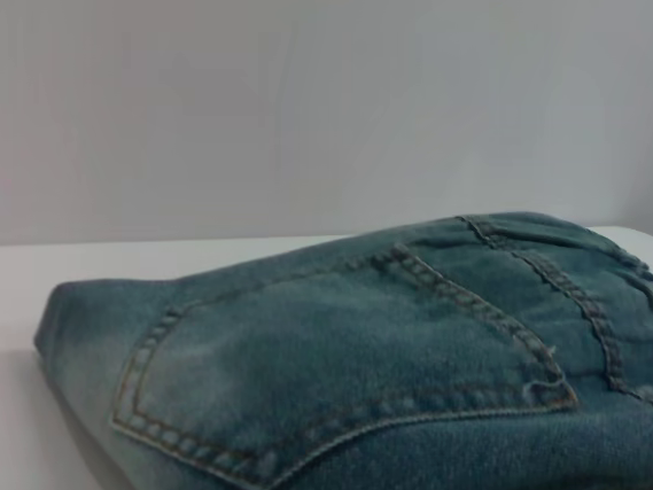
whats closer to the camera the surface at column 541, row 23 or the surface at column 185, row 117
the surface at column 185, row 117
From the camera's point of view, is the surface at column 562, row 209 or the surface at column 7, row 144 farther away?
the surface at column 562, row 209
Please verify whether the lens is less than 30 in from the surface at column 482, row 257. Return a boolean.
true
Next, the distance between the surface at column 68, row 130 and the surface at column 482, row 257.
8.8 in
